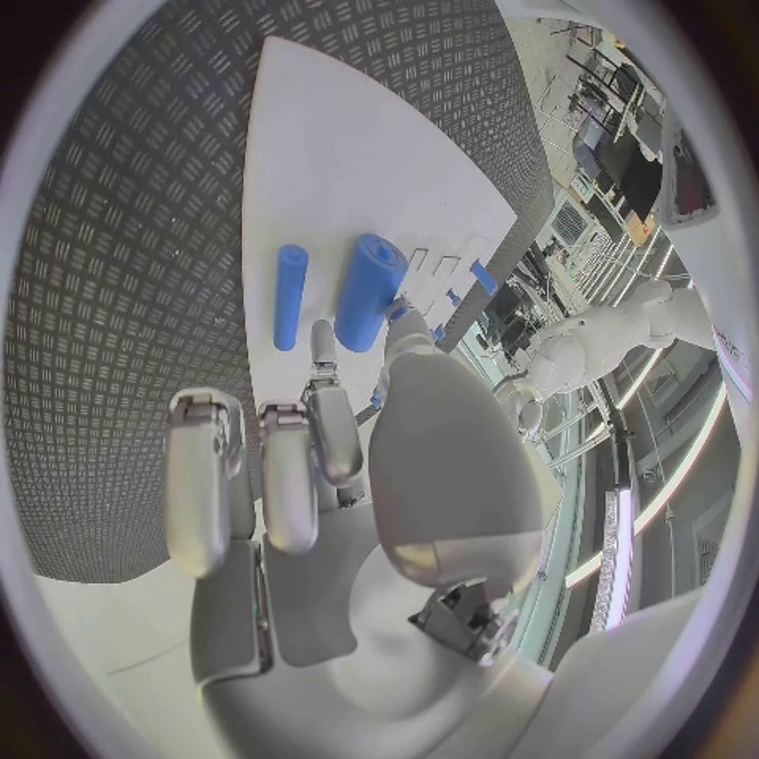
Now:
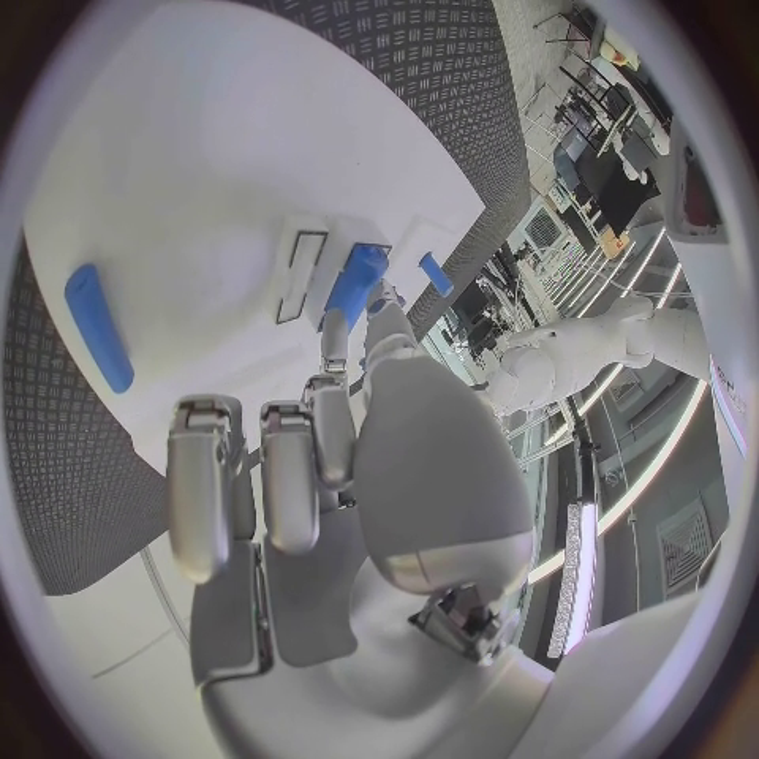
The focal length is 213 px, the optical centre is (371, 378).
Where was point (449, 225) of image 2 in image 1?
[491, 236]
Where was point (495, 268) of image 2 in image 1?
[525, 267]
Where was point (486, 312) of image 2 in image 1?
[518, 311]
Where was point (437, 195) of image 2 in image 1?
[484, 215]
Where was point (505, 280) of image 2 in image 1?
[535, 278]
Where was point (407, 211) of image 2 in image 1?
[466, 229]
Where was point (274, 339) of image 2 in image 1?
hidden
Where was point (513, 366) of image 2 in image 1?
[547, 353]
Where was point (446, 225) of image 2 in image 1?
[489, 236]
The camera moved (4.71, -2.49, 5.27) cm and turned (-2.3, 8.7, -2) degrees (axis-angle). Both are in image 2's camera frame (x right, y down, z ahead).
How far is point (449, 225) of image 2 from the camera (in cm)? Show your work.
In image 1: (491, 236)
Lens distortion: too large to triangulate
Estimated depth ≈ 21.5 cm
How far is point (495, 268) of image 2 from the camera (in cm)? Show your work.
In image 1: (525, 267)
Lens distortion: too large to triangulate
Estimated depth ≈ 65.3 cm
